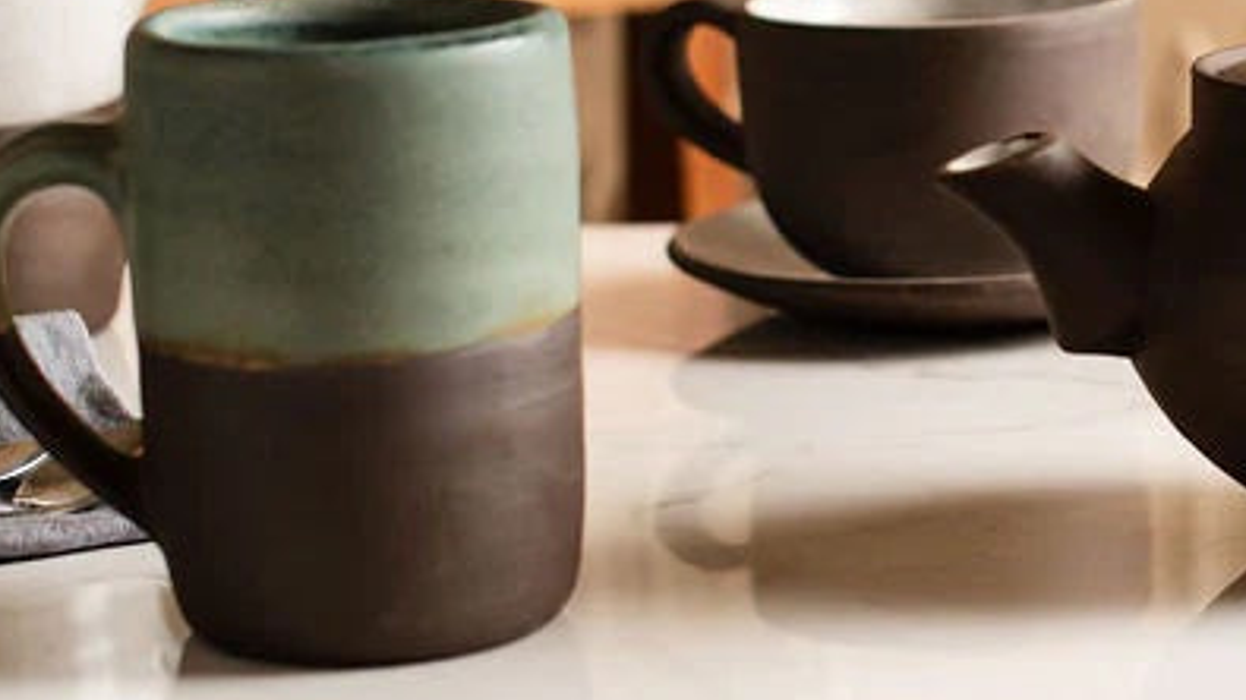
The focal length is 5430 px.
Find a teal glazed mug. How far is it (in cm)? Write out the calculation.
Pixel: (332, 316)
Endpoints: (272, 1), (389, 657)
Size in pixels = sqrt((389 - 272)^2 + (657 - 1)^2) = 666 px
Actual size: about 12.9 cm
Distance = focal length * actual size / size in pixels = 5430 * 12.9 / 666 = 105.2 cm
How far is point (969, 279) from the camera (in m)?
1.330
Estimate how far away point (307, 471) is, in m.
1.043
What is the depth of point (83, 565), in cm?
113.2
